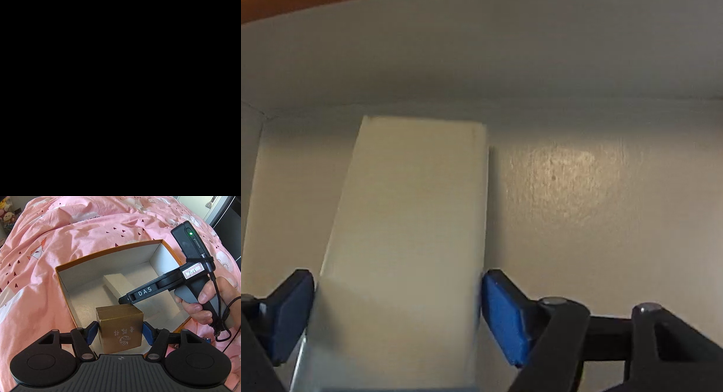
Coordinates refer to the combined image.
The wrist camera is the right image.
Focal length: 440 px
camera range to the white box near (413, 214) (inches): 5.9
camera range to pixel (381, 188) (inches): 6.1
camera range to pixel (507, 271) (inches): 8.5
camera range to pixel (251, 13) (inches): 5.7
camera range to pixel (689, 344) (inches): 3.1
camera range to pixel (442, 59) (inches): 7.4
